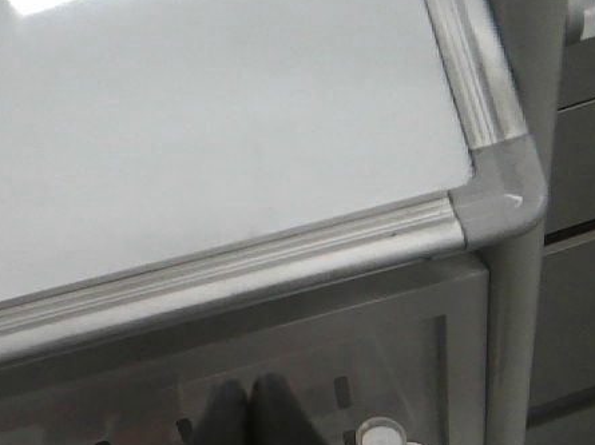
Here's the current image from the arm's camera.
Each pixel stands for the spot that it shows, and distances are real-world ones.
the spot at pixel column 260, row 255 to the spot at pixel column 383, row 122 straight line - 6.5 centimetres
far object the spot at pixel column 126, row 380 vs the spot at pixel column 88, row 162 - the spot at pixel column 126, row 380
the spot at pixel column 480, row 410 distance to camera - 34.5 centimetres
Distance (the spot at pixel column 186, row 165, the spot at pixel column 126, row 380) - 12.2 centimetres
